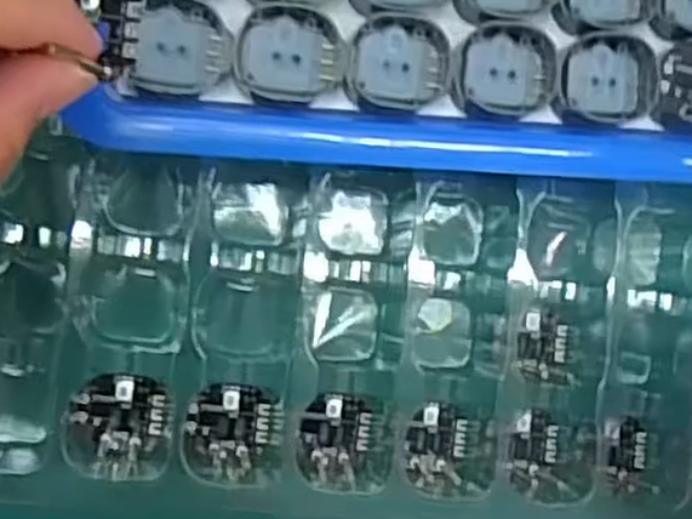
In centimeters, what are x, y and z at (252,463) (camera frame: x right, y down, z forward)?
(-2.8, 6.2, 26.5)

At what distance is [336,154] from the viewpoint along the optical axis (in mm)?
255

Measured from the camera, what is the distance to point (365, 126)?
252 millimetres

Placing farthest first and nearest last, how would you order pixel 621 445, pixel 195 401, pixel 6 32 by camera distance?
pixel 621 445
pixel 195 401
pixel 6 32

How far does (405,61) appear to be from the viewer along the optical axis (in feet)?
0.797

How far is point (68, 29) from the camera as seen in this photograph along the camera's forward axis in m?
0.168

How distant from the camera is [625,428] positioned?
29.0 centimetres

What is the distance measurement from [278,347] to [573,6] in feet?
0.432

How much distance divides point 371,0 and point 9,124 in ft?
0.376

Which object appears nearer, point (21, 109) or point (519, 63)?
point (21, 109)

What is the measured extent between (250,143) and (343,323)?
0.064 meters

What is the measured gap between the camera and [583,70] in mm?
253

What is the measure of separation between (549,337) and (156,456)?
0.129 m

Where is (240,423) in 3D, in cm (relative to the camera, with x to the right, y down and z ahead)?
(-3.2, 5.0, 26.5)

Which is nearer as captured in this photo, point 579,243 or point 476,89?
point 476,89

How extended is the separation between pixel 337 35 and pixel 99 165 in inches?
3.23

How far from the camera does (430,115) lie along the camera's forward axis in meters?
0.252

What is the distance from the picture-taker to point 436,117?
0.253 metres

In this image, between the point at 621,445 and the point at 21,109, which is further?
the point at 621,445

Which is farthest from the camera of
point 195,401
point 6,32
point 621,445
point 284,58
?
point 621,445

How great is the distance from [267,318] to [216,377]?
2.3 cm

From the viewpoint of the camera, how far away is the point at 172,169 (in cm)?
26.5

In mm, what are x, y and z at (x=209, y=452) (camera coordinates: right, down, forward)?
(-41, 58, 264)
